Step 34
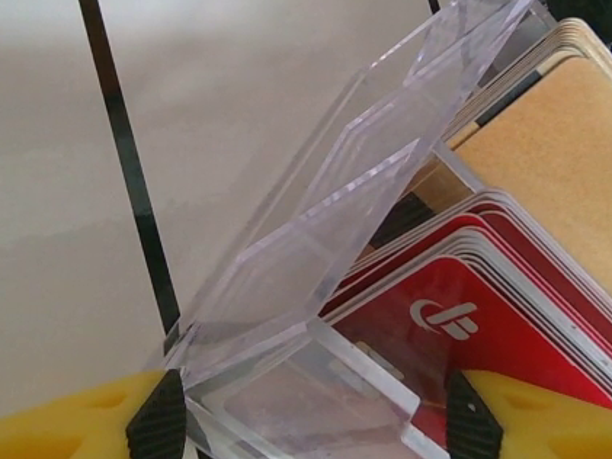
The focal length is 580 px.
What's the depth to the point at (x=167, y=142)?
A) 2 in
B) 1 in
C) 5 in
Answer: C) 5 in
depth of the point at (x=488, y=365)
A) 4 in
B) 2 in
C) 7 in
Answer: A) 4 in
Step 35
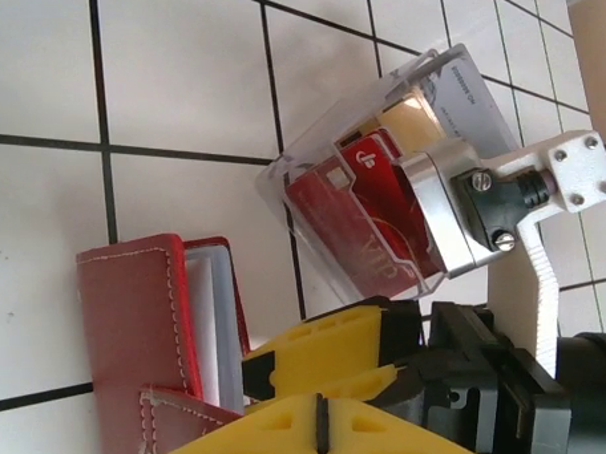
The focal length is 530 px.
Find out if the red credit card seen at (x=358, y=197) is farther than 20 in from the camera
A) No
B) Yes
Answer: A) No
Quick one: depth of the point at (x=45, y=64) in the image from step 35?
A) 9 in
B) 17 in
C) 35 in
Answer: A) 9 in
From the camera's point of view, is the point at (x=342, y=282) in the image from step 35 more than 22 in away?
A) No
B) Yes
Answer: A) No
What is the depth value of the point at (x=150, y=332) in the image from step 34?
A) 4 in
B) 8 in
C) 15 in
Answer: A) 4 in
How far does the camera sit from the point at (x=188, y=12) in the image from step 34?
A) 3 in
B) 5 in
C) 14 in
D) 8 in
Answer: B) 5 in
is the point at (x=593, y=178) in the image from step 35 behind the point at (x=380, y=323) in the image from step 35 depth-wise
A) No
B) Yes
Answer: A) No
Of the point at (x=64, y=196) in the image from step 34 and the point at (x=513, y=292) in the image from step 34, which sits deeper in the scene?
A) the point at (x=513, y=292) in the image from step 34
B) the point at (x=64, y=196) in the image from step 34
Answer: B) the point at (x=64, y=196) in the image from step 34
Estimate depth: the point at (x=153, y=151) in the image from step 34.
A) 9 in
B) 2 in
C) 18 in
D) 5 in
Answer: D) 5 in
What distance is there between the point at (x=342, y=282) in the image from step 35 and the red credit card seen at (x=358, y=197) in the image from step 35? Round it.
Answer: 2 in
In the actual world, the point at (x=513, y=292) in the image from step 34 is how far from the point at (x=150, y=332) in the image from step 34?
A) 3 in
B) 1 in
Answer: A) 3 in
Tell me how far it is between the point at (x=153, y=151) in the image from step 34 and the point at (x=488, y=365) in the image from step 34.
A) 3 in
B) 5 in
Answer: A) 3 in
